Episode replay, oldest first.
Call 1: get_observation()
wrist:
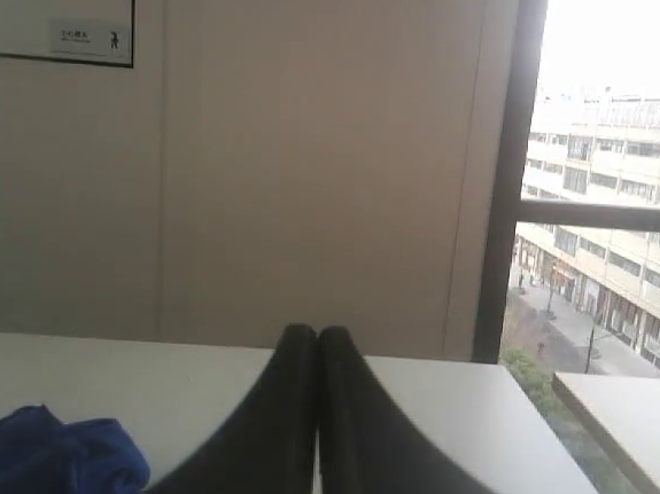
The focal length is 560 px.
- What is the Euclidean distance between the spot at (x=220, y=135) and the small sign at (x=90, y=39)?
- 257 mm
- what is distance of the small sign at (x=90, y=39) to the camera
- 902 mm
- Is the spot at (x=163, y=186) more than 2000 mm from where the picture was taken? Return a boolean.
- false
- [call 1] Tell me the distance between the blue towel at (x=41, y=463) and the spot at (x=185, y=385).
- 256 mm
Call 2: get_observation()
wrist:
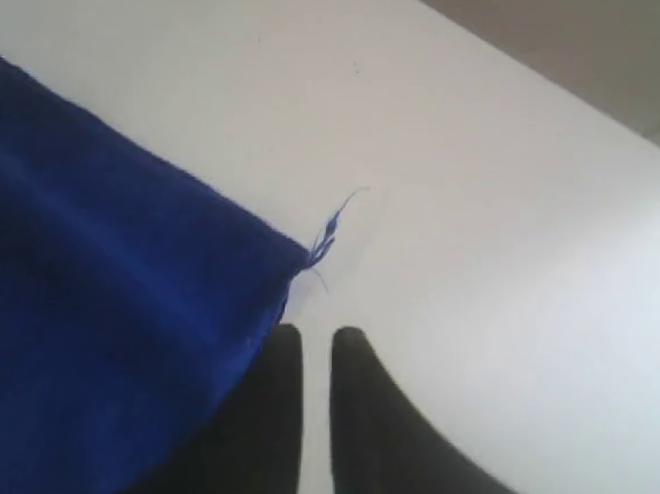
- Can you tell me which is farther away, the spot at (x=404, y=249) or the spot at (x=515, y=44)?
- the spot at (x=515, y=44)
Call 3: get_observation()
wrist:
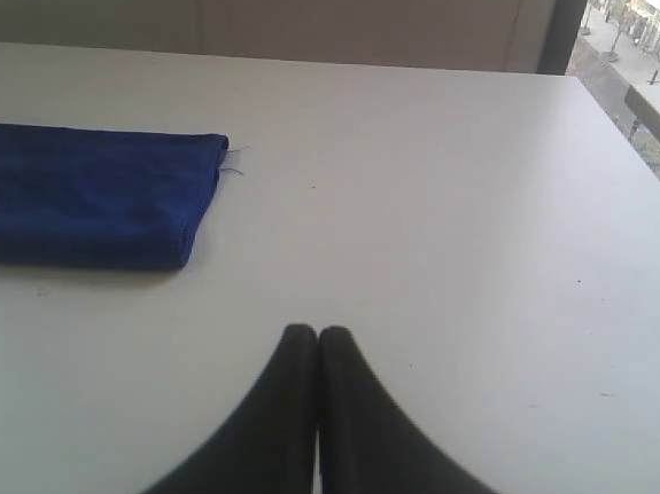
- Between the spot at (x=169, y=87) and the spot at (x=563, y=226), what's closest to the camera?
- the spot at (x=563, y=226)
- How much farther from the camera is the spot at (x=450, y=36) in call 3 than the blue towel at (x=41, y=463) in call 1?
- 636 mm
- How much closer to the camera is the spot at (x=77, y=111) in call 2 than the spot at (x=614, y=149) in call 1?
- 840 mm
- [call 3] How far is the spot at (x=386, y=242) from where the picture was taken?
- 411 mm
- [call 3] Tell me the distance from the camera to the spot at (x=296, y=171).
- 484 mm
